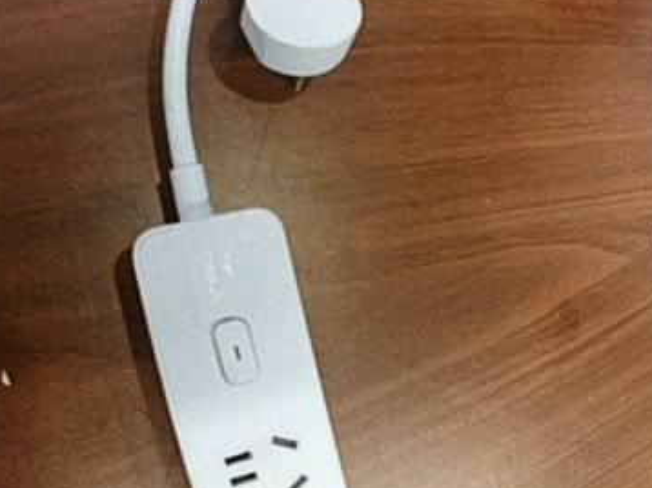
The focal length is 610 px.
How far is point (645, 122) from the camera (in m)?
0.273
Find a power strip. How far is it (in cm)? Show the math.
Position in the image: (219, 283)
Endpoints: (189, 479), (334, 442)
Size in the image = √((334 − 189)² + (479 − 442)²) = 150 px
Actual size ≈ 4.3 cm
Depth = focal length × actual size ÷ size in the image = 610 × 4.3 ÷ 150 = 17.5 cm
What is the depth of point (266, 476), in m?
0.167
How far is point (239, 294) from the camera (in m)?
0.168
